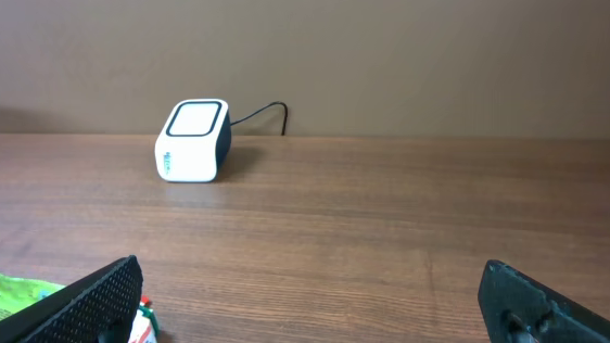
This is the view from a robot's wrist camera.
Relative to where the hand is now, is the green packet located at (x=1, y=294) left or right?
left

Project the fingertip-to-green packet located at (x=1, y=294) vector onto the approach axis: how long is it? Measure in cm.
15.1 centimetres

